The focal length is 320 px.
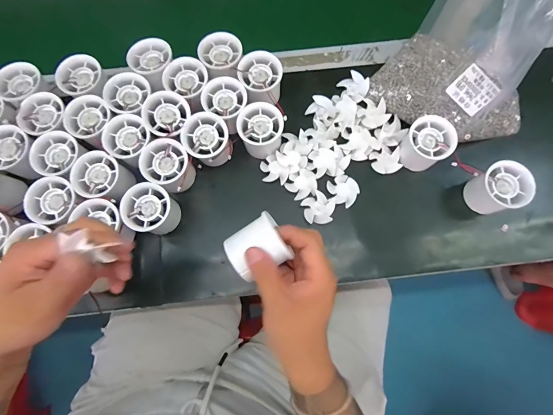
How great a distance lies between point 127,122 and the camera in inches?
15.52

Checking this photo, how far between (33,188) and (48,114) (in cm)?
10.2

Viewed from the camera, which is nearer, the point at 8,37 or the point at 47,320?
the point at 47,320

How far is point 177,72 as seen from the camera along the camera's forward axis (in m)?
0.411

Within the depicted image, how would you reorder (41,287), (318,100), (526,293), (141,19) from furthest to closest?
(141,19) > (526,293) > (318,100) > (41,287)

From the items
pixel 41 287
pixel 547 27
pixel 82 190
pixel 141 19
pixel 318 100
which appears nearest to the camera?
pixel 41 287

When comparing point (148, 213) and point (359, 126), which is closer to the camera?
point (148, 213)

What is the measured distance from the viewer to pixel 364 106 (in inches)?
16.89

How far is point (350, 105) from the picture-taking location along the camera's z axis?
0.427 metres

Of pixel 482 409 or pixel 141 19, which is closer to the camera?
pixel 482 409

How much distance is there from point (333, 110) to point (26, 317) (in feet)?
1.258

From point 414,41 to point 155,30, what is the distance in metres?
1.407

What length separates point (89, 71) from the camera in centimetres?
41.1

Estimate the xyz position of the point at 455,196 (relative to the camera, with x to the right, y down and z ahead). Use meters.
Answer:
(0.240, -0.015, 0.418)

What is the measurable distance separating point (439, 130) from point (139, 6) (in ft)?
4.760

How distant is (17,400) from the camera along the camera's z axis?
0.853m

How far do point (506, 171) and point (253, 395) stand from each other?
437 millimetres

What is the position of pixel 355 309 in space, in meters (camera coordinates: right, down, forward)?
(0.135, 0.172, 0.534)

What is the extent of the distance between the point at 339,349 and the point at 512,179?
0.339 metres

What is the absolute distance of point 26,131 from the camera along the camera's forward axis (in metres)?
0.394

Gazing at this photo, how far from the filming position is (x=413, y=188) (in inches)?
16.90

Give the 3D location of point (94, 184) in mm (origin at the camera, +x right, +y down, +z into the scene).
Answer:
(-217, -27, 382)

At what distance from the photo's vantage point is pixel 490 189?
36.9 cm
